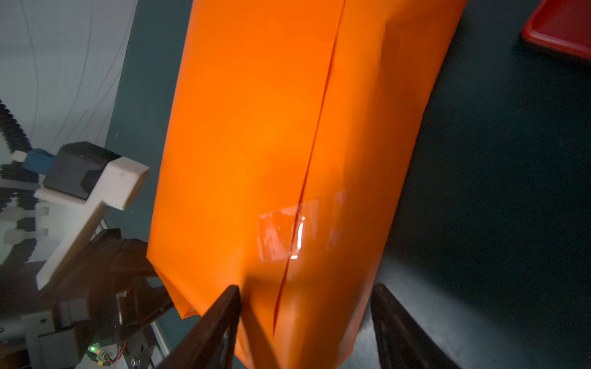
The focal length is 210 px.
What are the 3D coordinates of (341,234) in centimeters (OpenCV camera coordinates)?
(1.5, 2.0, 7.7)

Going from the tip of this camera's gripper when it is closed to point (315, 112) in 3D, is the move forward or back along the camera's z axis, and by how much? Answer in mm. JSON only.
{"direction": "back", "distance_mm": 18}

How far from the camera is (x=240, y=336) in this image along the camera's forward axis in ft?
0.30

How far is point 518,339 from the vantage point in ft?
0.34

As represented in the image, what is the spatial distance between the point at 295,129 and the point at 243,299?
73mm

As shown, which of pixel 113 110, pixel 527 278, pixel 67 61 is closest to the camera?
pixel 527 278

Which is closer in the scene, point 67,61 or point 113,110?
point 67,61

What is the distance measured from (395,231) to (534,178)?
0.237 feet

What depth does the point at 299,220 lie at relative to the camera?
7.9 cm

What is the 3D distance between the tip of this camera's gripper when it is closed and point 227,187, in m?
0.06

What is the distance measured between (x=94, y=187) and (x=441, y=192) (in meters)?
0.23

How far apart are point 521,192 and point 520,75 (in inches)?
2.31

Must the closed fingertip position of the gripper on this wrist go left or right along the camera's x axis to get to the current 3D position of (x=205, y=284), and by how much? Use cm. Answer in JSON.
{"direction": "left", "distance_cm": 4.9}

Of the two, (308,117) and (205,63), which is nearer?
(308,117)

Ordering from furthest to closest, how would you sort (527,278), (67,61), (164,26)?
(67,61) → (164,26) → (527,278)

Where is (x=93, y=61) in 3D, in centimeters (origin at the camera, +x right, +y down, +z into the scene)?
(-42.3, -22.0, 41.7)

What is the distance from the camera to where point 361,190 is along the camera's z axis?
7.9 centimetres

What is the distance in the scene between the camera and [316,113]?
0.251ft

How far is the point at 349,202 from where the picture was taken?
0.08 meters

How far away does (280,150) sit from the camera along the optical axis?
0.277ft

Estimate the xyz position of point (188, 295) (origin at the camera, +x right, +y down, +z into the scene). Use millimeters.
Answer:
(-64, 62, 115)

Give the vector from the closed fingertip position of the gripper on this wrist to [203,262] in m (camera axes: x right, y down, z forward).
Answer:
(-0.052, -0.008, 0.015)

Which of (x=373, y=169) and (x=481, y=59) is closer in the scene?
(x=373, y=169)

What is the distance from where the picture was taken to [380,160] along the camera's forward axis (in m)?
0.08

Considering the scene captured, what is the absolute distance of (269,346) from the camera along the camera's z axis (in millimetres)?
83

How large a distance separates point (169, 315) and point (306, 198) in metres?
0.30

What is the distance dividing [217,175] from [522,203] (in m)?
0.16
